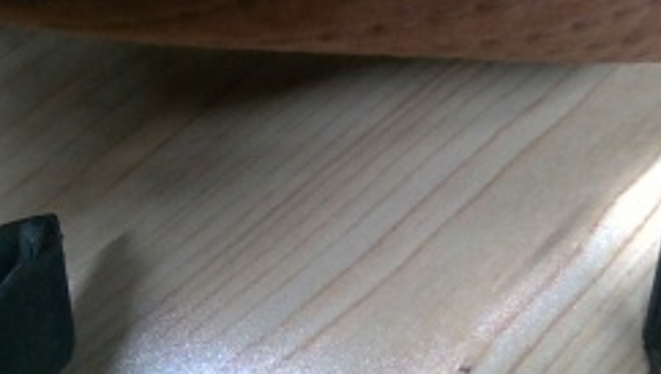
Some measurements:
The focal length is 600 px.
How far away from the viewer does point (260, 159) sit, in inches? approx. 4.6 inches
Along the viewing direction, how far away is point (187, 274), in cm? approx. 10.7 centimetres
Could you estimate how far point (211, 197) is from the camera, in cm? approx. 11.3 centimetres
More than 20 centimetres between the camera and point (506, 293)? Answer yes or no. no
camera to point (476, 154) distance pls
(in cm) approx. 11.8 centimetres
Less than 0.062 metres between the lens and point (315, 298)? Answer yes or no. no
